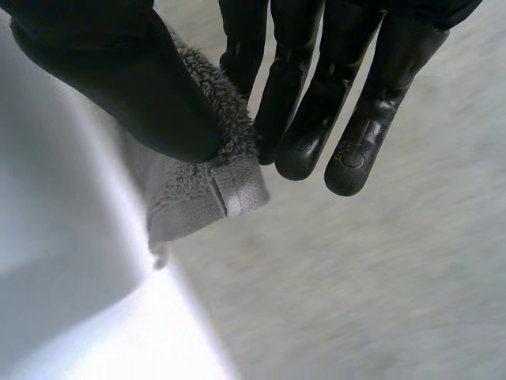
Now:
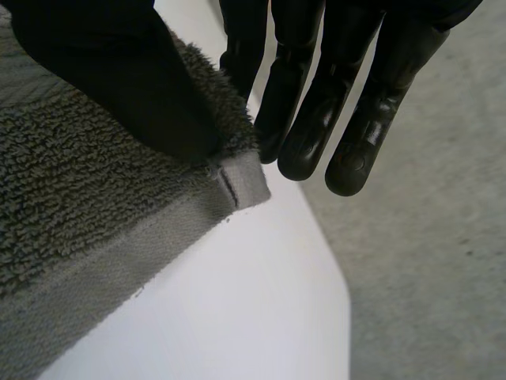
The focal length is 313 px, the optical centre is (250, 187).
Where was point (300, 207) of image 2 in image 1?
[192, 315]
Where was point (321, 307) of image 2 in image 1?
out of view
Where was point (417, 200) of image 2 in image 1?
[297, 299]
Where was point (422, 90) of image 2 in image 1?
[286, 207]
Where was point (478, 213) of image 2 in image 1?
[345, 306]
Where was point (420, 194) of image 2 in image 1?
[298, 293]
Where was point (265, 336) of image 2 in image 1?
out of view
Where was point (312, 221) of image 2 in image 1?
[208, 325]
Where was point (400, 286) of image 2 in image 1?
out of view
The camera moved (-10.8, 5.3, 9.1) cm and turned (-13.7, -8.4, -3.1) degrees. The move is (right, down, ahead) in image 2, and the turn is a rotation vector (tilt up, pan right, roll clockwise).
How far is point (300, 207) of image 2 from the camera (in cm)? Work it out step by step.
Match in image 1: (192, 315)
Lens distortion: small
Without the rotation = (192, 315) rotated by (13.7, 8.4, 3.1) degrees = (237, 231)
Disparity in x = 237 - 300 = -63 px
Pixels from centre = 237 - 250 = -13 px
Depth = (focal length · move right - pixels from centre · move ahead) / disparity = (313 · (-10.8) - (-13) · 9.1) / (-63) = (-3380.4 - (-118.3)) / (-63) = -3262.1 / (-63) = 51.8 cm
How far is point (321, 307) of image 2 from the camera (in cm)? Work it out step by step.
Match in image 1: out of view, so can't triangulate
Depth by eye ≈ 41.2 cm
